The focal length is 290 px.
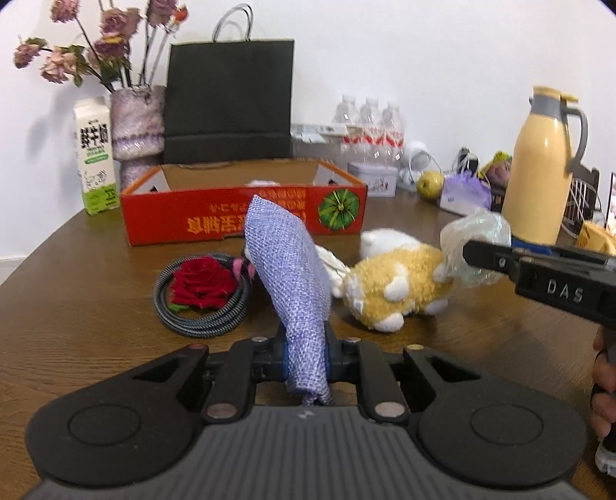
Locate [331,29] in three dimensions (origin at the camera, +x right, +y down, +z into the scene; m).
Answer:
(0.061, -0.552, 0.534)

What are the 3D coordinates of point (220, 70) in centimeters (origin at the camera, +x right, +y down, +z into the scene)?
(-16.6, -36.0, 45.1)

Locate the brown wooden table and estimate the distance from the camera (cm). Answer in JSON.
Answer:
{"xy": [77, 308], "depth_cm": 21.3}

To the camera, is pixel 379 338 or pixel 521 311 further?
pixel 521 311

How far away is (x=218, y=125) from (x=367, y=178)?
0.33m

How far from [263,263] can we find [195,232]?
236 millimetres

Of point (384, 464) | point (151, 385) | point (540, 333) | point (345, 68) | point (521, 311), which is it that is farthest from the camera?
point (345, 68)

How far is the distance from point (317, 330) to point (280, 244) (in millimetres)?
50

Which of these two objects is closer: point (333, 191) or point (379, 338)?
point (379, 338)

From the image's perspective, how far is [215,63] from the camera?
0.44 m

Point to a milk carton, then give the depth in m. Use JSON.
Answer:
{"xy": [94, 158], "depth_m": 0.416}

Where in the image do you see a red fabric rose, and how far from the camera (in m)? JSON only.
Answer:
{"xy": [202, 283], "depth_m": 0.220}

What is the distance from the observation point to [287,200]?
358 millimetres

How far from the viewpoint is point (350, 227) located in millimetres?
398

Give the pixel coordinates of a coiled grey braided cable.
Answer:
(200, 327)

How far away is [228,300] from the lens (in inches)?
8.91

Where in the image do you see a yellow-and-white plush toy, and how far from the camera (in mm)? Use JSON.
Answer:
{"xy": [400, 285], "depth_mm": 204}

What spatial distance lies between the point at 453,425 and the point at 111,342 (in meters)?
0.23

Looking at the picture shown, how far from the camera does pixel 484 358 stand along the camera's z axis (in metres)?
0.19

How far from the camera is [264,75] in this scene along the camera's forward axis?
1.538 feet

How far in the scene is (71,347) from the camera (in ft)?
0.56

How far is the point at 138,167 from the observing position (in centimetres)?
49.0

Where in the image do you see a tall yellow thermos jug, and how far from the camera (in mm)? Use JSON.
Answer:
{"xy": [539, 173], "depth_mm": 379}
